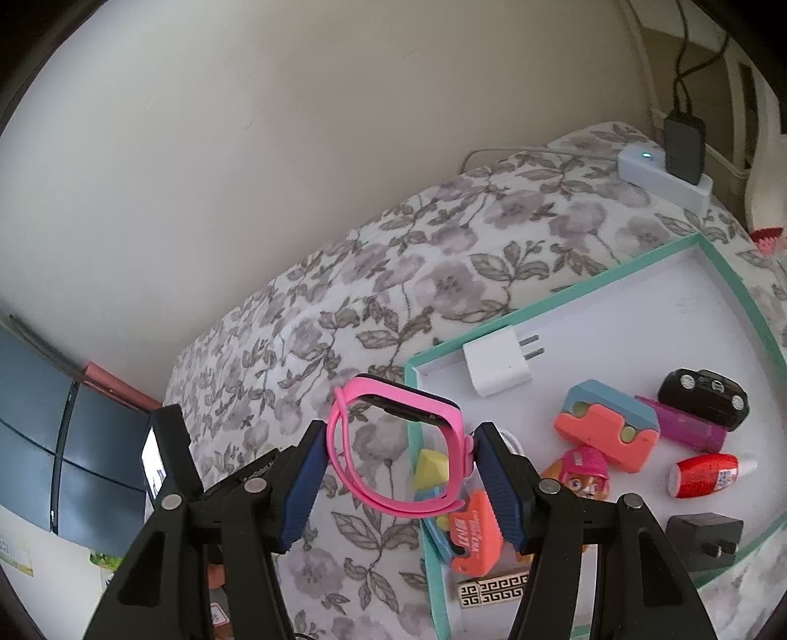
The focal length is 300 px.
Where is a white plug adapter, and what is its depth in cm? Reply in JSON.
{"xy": [499, 365], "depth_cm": 20.2}
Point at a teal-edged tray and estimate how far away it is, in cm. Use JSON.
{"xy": [556, 296], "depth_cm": 19.9}
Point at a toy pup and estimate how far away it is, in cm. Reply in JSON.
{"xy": [586, 473], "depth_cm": 13.1}
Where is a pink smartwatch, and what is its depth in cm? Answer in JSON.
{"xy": [399, 443], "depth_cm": 25.0}
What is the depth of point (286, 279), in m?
0.518
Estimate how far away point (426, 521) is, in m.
0.172
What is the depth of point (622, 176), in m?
0.226
